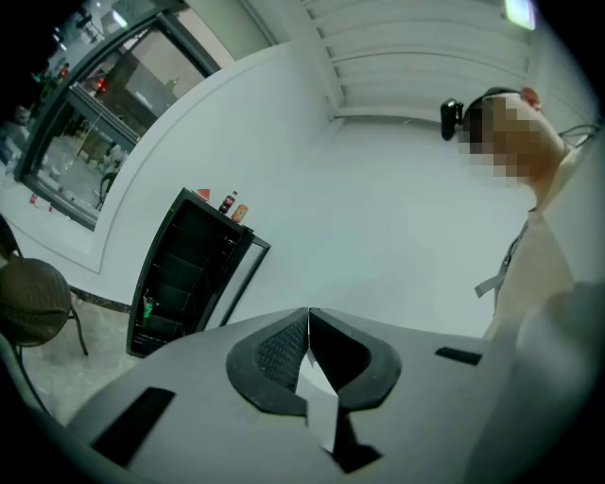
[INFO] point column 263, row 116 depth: 0.841 metres
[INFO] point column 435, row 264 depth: 0.587 metres
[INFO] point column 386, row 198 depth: 0.853 metres
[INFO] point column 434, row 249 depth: 0.618 metres
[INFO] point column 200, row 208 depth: 0.533 metres
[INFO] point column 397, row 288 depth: 0.634 metres
